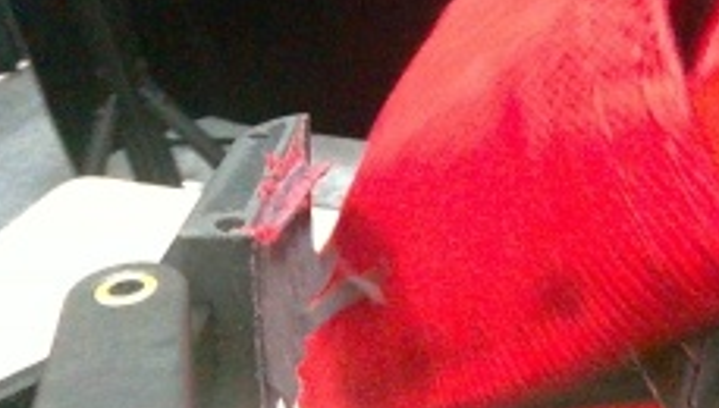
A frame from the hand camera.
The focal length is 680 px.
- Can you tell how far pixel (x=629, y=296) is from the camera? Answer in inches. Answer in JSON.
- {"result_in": 3.4}
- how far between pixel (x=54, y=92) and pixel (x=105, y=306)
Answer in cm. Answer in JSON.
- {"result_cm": 158.5}
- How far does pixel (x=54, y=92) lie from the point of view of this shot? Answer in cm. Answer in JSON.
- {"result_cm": 150.0}
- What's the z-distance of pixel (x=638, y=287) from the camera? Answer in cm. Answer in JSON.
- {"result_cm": 8.4}
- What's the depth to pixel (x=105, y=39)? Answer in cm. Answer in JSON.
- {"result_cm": 145.6}
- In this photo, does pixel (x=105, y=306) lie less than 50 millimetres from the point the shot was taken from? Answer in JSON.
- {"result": false}
